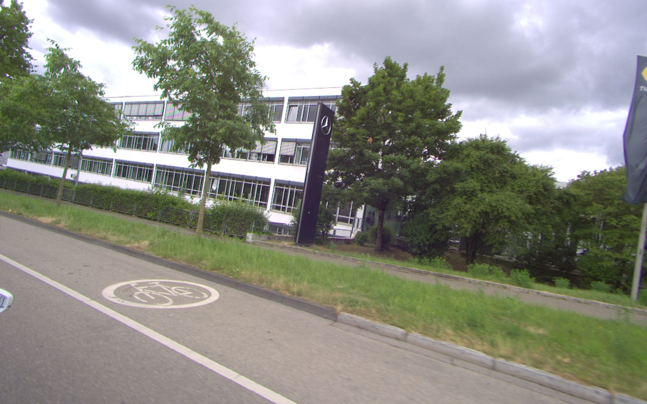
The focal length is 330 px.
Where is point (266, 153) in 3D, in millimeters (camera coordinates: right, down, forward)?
(-5435, -5192, 31007)

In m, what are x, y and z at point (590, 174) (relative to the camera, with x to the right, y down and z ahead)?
(11.51, -1.52, 14.43)

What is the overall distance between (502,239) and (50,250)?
14041 mm

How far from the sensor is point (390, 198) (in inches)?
687

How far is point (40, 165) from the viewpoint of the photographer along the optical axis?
5487cm

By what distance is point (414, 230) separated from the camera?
51.1 ft

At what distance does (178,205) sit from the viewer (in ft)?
59.3

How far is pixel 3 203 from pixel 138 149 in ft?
119

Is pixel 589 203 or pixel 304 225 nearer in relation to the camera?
pixel 304 225

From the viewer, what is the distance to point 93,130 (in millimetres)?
13425

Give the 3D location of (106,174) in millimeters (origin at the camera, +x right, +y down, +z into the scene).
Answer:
(-29577, -4805, 45102)

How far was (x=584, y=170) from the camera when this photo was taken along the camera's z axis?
14.5m

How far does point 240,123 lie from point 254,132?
189 cm

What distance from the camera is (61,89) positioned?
12454 mm

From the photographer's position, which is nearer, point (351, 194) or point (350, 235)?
point (351, 194)

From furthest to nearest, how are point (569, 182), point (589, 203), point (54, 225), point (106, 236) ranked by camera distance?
1. point (569, 182)
2. point (589, 203)
3. point (54, 225)
4. point (106, 236)

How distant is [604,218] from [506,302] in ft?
43.1

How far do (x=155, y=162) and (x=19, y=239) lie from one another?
35.0 metres

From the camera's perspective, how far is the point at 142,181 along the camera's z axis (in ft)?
133

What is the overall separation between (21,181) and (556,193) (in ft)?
124

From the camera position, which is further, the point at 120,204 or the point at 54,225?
the point at 120,204

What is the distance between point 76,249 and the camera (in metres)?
7.41

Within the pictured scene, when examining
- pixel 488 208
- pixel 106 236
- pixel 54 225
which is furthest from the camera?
pixel 488 208
